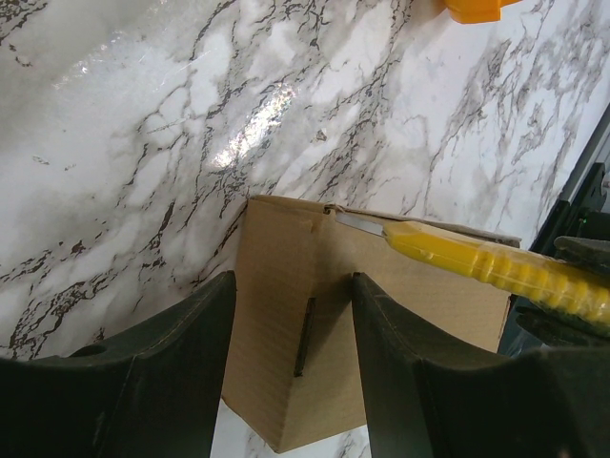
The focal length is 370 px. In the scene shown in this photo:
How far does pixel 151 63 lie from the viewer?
0.438 ft

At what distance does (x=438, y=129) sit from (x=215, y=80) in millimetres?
161

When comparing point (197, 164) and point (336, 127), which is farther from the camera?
point (336, 127)

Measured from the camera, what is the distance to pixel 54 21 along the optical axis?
0.375ft

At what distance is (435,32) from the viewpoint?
0.230 meters

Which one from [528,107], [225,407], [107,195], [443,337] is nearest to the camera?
[443,337]

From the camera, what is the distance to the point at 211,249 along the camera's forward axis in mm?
162

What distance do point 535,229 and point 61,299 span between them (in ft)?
1.384

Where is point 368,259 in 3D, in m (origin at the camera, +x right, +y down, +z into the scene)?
(0.024, 0.010, 0.150)

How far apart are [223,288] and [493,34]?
0.276m

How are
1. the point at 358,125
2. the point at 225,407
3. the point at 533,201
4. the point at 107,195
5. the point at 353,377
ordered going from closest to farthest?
the point at 107,195
the point at 353,377
the point at 225,407
the point at 358,125
the point at 533,201

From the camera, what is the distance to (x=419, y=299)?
0.178 metres

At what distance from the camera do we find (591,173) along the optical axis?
47.1cm

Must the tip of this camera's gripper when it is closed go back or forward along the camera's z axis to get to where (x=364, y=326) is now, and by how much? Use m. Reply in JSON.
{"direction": "back", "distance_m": 0.037}

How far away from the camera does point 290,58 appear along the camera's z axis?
169 mm

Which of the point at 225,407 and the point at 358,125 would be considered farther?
the point at 358,125

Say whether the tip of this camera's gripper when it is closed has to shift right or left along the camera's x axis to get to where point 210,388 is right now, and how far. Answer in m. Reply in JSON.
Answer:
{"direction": "left", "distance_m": 0.022}

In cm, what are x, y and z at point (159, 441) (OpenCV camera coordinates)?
(-3.0, 4.2, 7.4)

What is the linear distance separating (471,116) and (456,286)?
0.144m

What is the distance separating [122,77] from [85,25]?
0.058ft

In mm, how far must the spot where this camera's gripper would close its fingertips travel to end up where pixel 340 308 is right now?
22

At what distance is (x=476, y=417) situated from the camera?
0.046 metres

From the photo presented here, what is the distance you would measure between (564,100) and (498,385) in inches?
17.51

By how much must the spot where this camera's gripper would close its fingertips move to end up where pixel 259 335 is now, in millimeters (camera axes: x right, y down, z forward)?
(-13, 22, 2)

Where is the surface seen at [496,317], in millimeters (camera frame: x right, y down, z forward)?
(117, 52, 231)

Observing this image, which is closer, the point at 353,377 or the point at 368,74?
the point at 353,377

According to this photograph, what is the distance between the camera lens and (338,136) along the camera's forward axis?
0.644 feet
